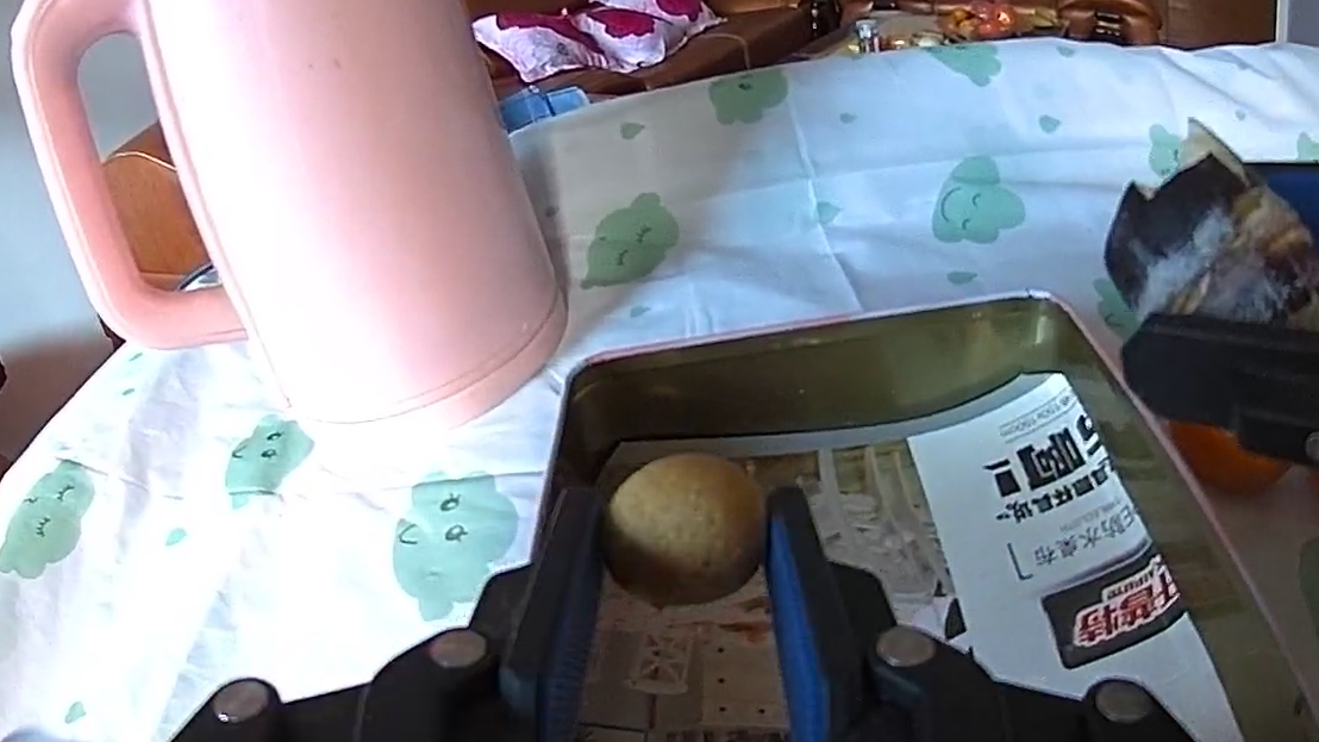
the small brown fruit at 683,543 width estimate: 25 millimetres
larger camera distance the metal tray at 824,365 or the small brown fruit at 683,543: the metal tray
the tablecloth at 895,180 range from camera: 360 millimetres
